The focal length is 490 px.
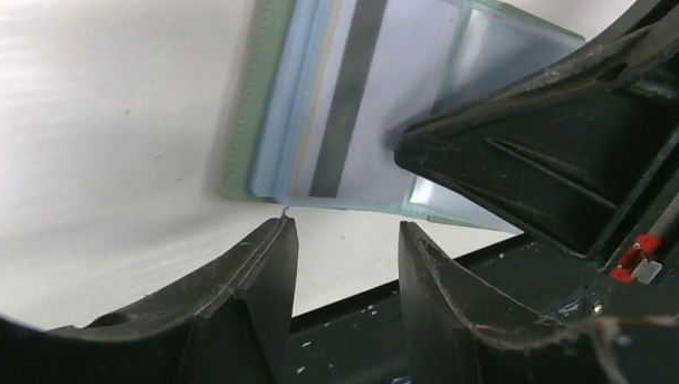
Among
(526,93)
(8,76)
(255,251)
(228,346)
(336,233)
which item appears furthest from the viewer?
(336,233)

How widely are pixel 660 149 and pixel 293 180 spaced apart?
13.1cm

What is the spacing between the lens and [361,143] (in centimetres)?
20.4

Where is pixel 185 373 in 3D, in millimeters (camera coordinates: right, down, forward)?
(-20, 23, 63)

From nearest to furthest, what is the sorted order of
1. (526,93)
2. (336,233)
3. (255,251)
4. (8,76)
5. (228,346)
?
1. (228,346)
2. (255,251)
3. (8,76)
4. (526,93)
5. (336,233)

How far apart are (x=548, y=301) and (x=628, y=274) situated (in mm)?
163

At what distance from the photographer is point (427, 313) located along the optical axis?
0.085m

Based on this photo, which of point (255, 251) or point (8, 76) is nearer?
point (255, 251)

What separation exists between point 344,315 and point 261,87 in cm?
12.2

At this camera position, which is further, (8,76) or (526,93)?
(526,93)

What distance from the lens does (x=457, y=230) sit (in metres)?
0.254

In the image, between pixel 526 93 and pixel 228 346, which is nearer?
pixel 228 346

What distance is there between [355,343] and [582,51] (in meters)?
0.172

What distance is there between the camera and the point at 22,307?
0.566 ft

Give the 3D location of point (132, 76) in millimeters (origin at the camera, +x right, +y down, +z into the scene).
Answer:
(-68, -38, 160)

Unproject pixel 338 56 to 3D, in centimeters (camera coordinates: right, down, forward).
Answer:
(0.0, -5.3, 18.7)

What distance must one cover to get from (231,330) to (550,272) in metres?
0.269

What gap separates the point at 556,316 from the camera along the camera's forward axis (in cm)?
32.3

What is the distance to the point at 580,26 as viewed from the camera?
23.8 cm

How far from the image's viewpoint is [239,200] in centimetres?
19.3

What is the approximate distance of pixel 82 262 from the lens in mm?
175

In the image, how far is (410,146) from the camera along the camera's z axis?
0.613 feet

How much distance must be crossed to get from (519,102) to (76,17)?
0.145 meters
